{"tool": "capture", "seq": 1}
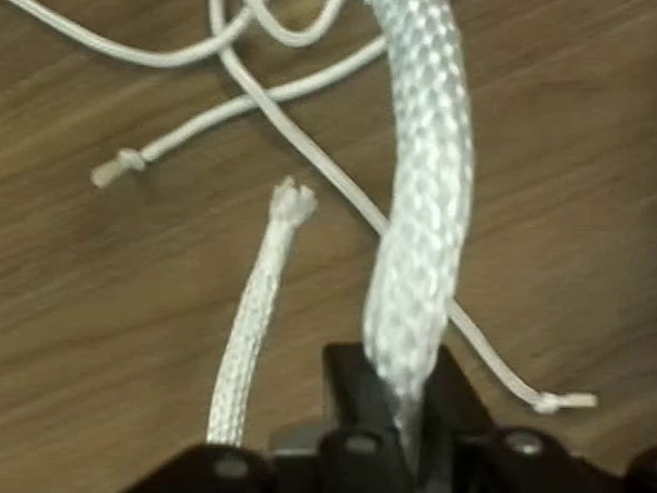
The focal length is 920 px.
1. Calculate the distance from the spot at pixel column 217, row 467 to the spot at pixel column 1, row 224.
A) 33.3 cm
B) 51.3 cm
A
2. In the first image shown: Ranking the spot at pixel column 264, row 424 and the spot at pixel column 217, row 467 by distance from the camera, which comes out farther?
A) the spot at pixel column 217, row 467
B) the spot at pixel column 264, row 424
B
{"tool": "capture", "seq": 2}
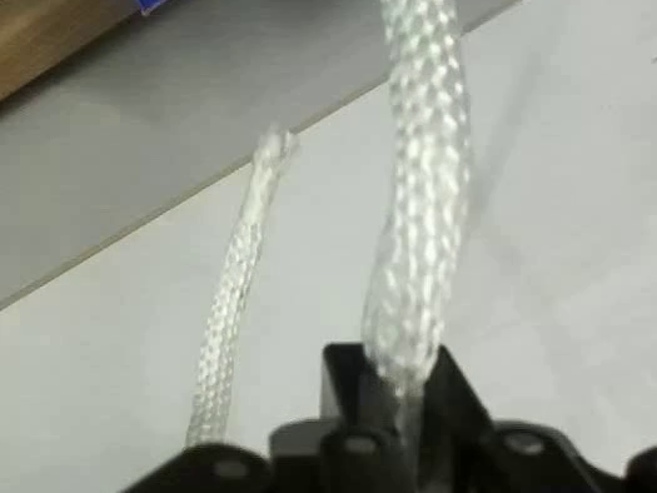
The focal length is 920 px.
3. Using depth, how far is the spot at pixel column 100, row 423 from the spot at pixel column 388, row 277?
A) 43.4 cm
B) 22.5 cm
A
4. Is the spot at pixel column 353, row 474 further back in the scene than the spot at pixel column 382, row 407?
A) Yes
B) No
B
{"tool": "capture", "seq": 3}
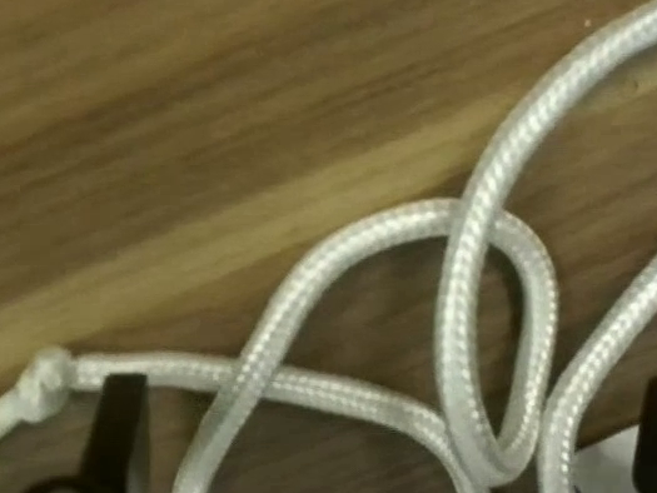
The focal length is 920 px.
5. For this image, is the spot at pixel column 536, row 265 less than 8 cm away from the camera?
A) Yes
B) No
B
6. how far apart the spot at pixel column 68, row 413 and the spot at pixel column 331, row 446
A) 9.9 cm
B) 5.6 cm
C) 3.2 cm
B
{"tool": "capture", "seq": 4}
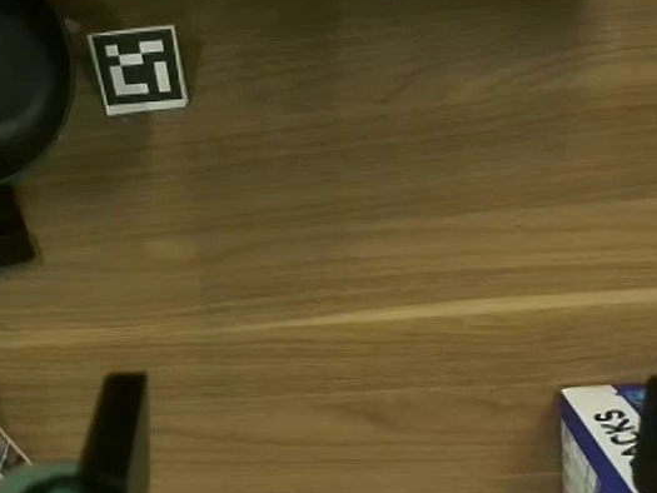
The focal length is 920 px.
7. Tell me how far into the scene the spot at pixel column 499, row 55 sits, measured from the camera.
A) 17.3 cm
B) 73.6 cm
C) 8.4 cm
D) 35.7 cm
B
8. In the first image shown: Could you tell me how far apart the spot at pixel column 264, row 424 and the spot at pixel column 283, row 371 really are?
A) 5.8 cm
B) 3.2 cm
B
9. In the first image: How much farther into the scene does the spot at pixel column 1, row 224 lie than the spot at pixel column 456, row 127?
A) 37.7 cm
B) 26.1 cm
B
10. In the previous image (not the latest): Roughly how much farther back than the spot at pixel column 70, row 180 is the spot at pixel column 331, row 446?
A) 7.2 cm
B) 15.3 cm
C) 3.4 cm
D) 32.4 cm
C
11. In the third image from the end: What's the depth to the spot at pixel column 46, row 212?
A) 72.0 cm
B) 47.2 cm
A
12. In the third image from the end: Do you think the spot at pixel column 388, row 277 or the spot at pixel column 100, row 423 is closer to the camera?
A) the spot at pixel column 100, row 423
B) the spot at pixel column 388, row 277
B
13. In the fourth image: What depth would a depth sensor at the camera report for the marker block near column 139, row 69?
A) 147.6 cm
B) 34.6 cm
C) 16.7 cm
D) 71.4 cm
D
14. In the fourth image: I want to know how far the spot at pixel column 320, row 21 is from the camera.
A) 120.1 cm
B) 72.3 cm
B
